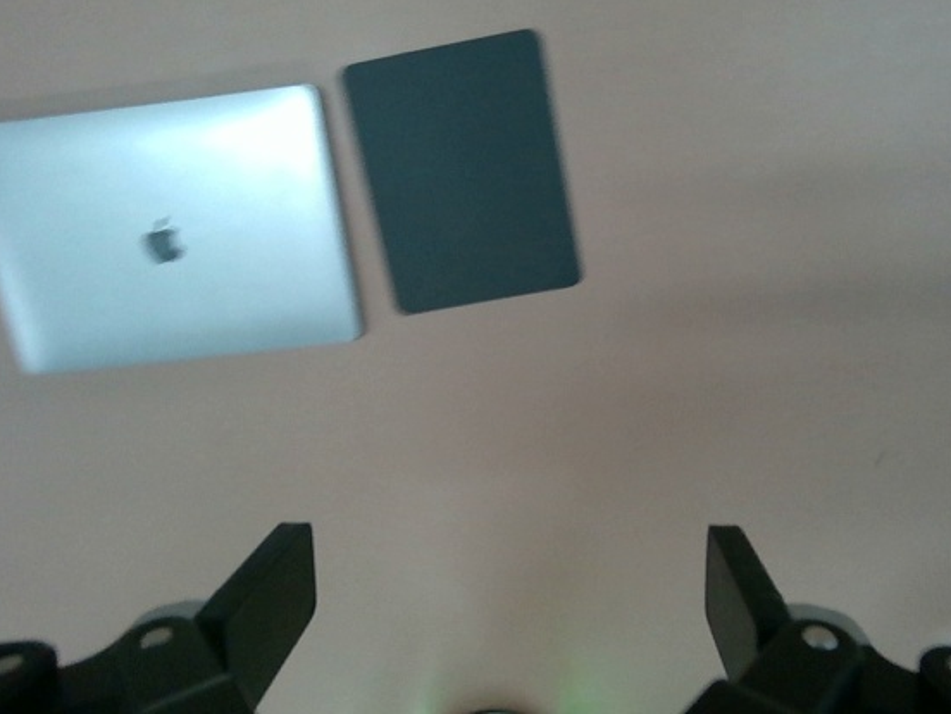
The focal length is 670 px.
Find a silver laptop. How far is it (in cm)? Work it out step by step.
Location: (173, 230)
Edge pixels: (152, 103), (185, 357)
Apparent span = √((185 - 152)² + (357 - 103)²) = 256 px
True span ≈ 21.2 cm
Distance = focal length · true span / apparent span = 670 · 21.2 / 256 = 55.5 cm
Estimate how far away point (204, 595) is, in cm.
64.7
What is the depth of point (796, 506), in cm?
61.7
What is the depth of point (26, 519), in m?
0.628
